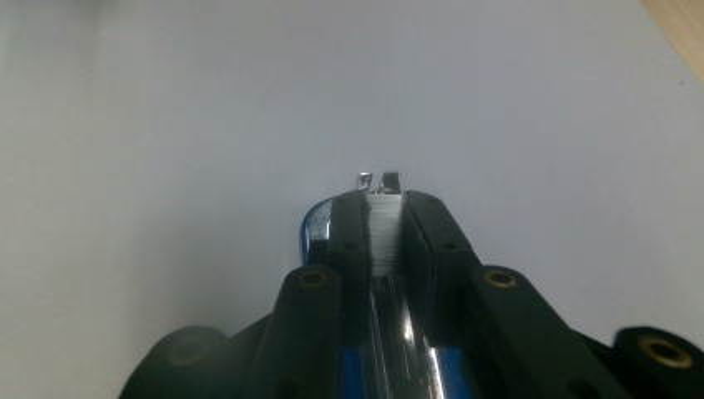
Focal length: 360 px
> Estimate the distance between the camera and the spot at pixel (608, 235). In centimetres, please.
16.1 centimeters
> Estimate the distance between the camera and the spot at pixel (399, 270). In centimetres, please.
9.5 centimeters
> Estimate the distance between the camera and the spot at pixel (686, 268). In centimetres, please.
15.6 centimeters
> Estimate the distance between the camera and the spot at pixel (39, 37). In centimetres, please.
19.6 centimeters
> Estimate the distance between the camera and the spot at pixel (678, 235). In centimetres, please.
16.3 centimeters
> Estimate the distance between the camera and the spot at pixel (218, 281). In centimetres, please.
14.5 centimeters
